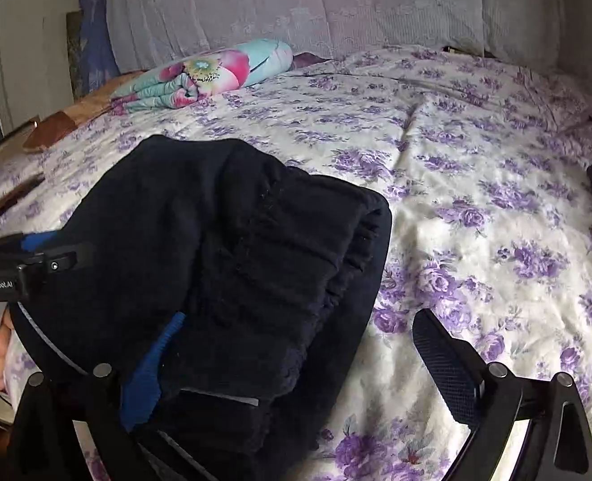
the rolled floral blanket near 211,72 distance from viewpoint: 51.3 centimetres.
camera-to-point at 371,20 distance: 58.2 centimetres.
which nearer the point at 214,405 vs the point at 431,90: The point at 214,405.
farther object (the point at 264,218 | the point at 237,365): The point at 264,218.
